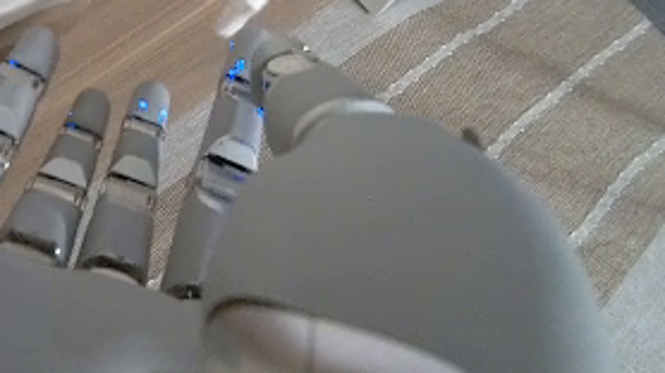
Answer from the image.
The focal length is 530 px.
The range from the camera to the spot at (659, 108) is 748 millimeters.
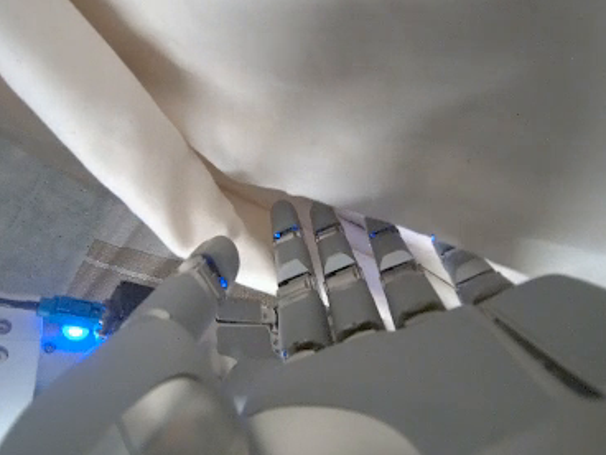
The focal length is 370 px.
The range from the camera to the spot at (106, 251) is 914 millimeters.
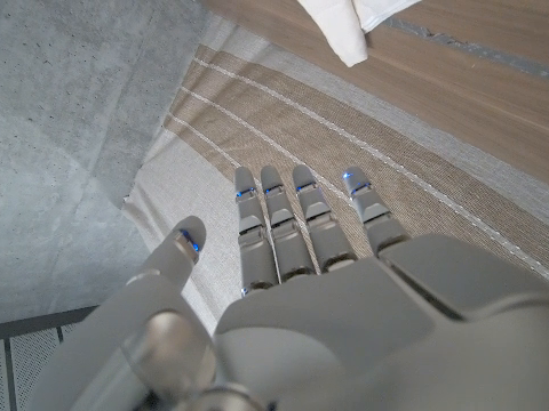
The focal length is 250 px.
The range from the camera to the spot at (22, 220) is 874 millimeters.
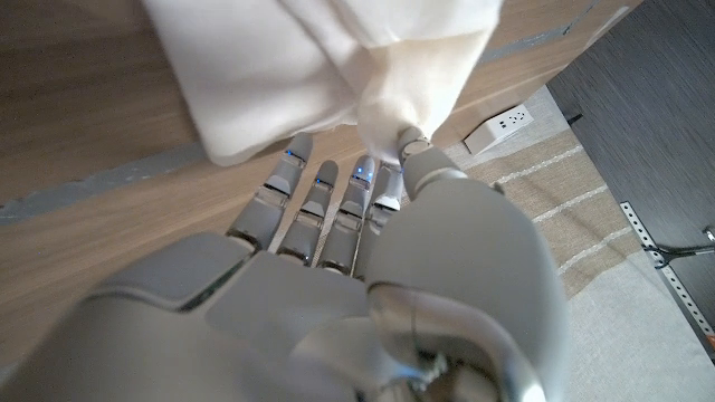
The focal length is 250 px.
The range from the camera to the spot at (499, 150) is 591 millimeters.
